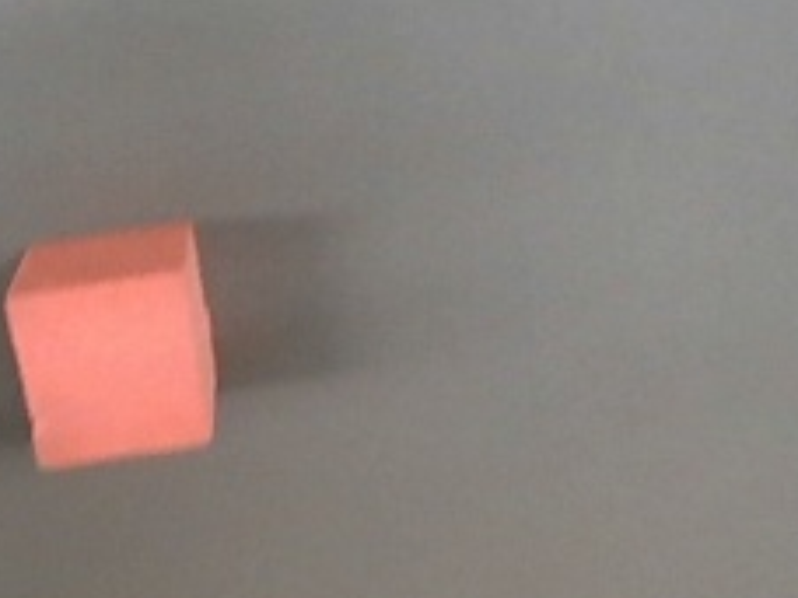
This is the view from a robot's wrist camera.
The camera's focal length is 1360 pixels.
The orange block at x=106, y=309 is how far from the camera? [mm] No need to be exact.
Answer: 437 mm
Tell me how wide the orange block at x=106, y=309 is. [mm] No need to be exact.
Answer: 62 mm
